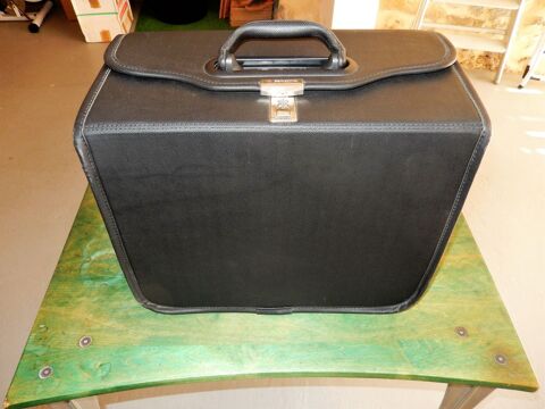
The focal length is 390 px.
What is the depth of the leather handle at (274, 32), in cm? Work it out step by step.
Edge pixels: (218, 54), (346, 52)
Actual span ≈ 16.0 cm
Span in pixels = √((346 - 218)² + (54 - 52)²) = 128 px
Distance from the camera = focal length × actual span / span in pixels = 390 × 16.0 / 128 = 48.8 cm
